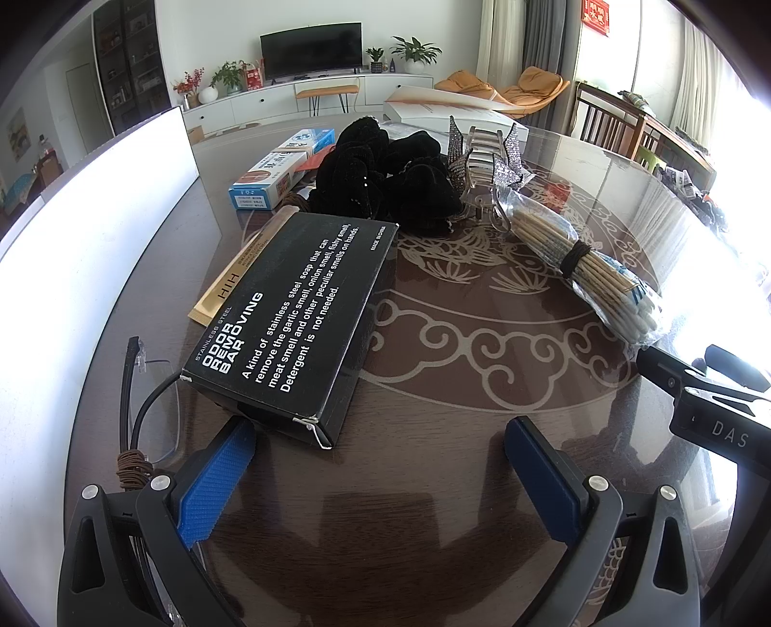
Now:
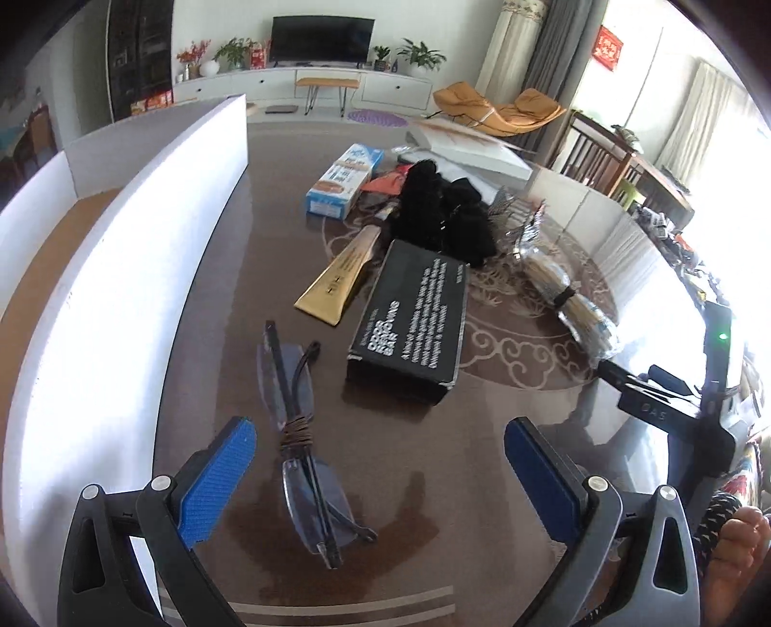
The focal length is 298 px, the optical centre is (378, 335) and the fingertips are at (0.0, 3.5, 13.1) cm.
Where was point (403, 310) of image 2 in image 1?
[264, 304]
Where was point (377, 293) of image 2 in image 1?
[241, 285]
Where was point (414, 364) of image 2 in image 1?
[258, 386]
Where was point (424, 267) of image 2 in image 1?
[323, 238]
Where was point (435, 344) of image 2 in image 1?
[300, 352]
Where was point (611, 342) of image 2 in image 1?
[654, 317]
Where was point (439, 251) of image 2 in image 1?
[368, 218]
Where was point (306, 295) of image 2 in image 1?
[201, 302]
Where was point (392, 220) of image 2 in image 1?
[313, 194]
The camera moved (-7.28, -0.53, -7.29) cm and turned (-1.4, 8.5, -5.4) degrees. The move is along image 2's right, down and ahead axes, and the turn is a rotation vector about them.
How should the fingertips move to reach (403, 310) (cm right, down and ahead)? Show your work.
Match in image 1: (264, 304)
Lens distortion: small
Corrected for the turn = (264, 304) rotated by (1.4, -8.5, 5.4) degrees = (214, 281)
Shift in x = 214 - 403 = -189 px
Pixels from centre = 214 - 378 = -164 px
Depth = (focal length * move right - pixels from centre * move ahead) / shift = (298 * (-7.28) - (-164) * (-7.29)) / (-189) = (-2169.44 - 1195.56) / (-189) = -3365 / (-189) = 17.8 cm
Right of the camera = (x - centre x) * depth / focal length = (403 - 378) * 17.8 / 298 = 1.5 cm
Down from the camera = (y - centre y) * depth / focal length = (310 - 335) * 17.8 / 298 = -1.5 cm
Offset = (right, down, depth) - fingertips = (1.5, -1.5, 17.8) - (0.0, 3.5, 13.1) = (1.5, -5.0, 4.7) cm
If I closed now, would that point be between the fingertips? no
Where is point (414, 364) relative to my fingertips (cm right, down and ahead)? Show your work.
Match in image 1: (258, 386)
Lens distortion: small
Corrected for the turn = (258, 386) rotated by (1.4, -8.5, 5.4) degrees = (199, 368)
Shift in x = 199 - 414 = -215 px
Pixels from centre = 199 - 378 = -179 px
Depth = (focal length * move right - pixels from centre * move ahead) / shift = (298 * (-7.28) - (-179) * (-7.29)) / (-215) = (-2169.44 - 1304.91) / (-215) = -3474.35 / (-215) = 16.2 cm
Right of the camera = (x - centre x) * depth / focal length = (414 - 378) * 16.2 / 298 = 2.0 cm
Down from the camera = (y - centre y) * depth / focal length = (364 - 335) * 16.2 / 298 = 1.6 cm
Offset = (right, down, depth) - fingertips = (2.0, 1.6, 16.2) - (0.0, 3.5, 13.1) = (2.0, -1.9, 3.1) cm
If I closed now, would that point be between the fingertips? no
